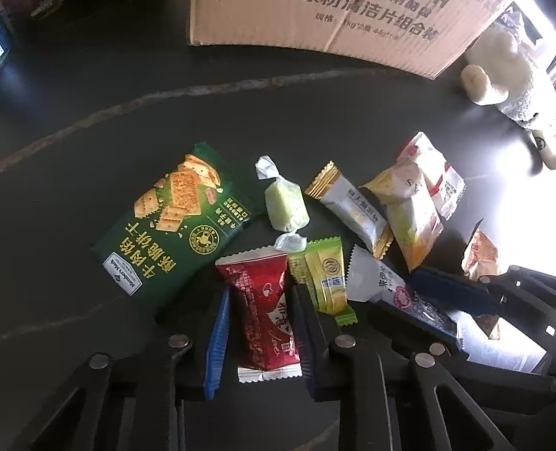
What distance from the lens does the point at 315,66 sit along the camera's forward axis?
0.176 meters

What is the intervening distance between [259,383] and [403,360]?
0.081 meters

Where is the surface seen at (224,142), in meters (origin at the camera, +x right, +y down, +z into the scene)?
(-0.030, -0.048, 0.145)

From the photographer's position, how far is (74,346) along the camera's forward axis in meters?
0.101

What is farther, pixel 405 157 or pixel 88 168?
pixel 405 157

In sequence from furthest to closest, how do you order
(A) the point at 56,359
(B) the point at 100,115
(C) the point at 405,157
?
(C) the point at 405,157 > (B) the point at 100,115 > (A) the point at 56,359

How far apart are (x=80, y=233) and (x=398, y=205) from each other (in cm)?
17.8

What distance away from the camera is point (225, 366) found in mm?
120

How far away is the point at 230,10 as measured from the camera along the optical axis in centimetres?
12.4

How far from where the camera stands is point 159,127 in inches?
5.41

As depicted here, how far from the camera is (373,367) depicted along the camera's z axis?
0.217 ft

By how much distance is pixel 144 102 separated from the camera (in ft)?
0.453

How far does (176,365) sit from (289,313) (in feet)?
0.198

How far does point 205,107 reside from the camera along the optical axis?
0.482 feet

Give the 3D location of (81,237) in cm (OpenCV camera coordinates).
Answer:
(-10.5, 0.7, 11.4)

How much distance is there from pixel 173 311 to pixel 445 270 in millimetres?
181

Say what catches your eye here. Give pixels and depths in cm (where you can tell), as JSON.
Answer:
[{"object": "white plush toy", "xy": [503, 73]}, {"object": "green cracker bag", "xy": [177, 220], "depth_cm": 12.0}, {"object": "pale green candy", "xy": [286, 207], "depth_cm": 13.3}, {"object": "yellow-green packet", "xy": [325, 281], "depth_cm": 13.1}, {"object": "red packet", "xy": [264, 311], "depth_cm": 11.4}]
